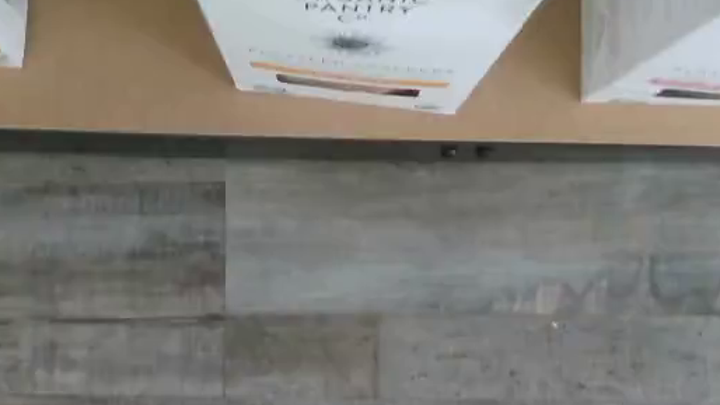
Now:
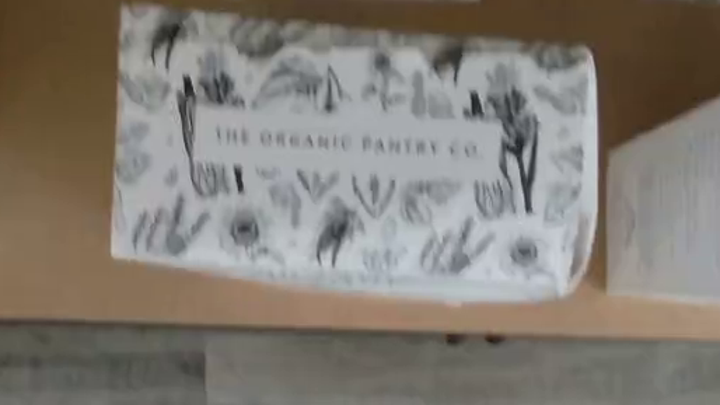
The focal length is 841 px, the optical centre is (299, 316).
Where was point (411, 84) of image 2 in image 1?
out of view
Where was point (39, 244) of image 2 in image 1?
[83, 60]
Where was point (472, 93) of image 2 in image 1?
out of view
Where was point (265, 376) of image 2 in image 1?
[278, 202]
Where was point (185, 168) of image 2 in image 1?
out of view
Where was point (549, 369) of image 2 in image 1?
[530, 193]
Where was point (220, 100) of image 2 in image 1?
out of view
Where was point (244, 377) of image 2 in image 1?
[259, 203]
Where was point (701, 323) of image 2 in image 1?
[661, 126]
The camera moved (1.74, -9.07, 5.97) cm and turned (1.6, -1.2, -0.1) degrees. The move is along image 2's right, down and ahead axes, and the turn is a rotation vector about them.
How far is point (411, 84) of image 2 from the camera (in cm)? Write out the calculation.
Same point in image 1: out of view, so can't triangulate
Estimated depth ~ 20.8 cm
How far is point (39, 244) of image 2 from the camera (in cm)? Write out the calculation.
Same point in image 1: (83, 60)
Lens distortion: small
With the camera's turn undone = (83, 60) rotated by (-1.6, 1.2, 0.1) degrees = (104, 86)
Shift in y = 86 - 244 = -158 px
Pixels from centre = 86 - 316 = -230 px
Depth = (focal length * move down - pixels from centre * move ahead) / shift = (841 * (-9.07) - (-230) * 5.97) / (-158) = (-7627.87 - (-1373.1)) / (-158) = -6254.77 / (-158) = 39.6 cm
